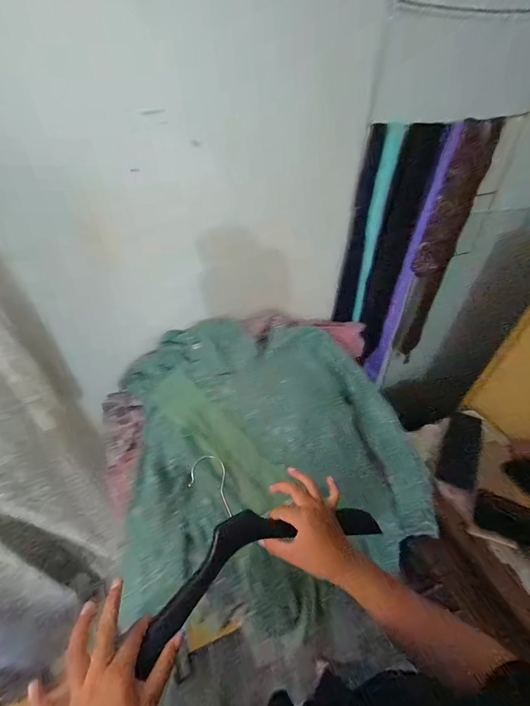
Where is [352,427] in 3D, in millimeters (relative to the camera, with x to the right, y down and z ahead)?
(198, 170, 680)

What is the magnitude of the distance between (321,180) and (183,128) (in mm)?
444

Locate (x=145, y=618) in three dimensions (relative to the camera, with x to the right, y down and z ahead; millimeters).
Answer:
(-137, 305, 342)

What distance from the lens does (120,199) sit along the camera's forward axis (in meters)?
0.62

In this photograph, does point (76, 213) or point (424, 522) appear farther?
point (424, 522)

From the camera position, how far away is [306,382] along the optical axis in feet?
2.18

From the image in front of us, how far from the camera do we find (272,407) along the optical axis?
0.65m

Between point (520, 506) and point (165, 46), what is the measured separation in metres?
1.45

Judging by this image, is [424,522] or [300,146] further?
[300,146]

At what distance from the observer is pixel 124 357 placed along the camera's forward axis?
67.7 cm

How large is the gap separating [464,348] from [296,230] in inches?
26.17

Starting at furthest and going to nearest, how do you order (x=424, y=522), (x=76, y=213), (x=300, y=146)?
1. (x=300, y=146)
2. (x=424, y=522)
3. (x=76, y=213)

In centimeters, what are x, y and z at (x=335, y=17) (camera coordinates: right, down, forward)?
(14.3, -68.3, 60.8)

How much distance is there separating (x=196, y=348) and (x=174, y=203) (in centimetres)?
34.7

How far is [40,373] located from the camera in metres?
0.58

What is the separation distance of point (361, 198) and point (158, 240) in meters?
0.47

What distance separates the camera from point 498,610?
2.257ft

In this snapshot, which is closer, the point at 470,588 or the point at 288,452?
the point at 288,452

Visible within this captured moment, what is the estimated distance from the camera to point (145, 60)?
2.640 ft

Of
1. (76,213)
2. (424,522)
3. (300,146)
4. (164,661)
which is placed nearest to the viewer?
(164,661)

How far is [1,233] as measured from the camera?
51.1cm

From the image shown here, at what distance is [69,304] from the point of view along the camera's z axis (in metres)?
0.60

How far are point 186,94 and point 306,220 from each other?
496 mm
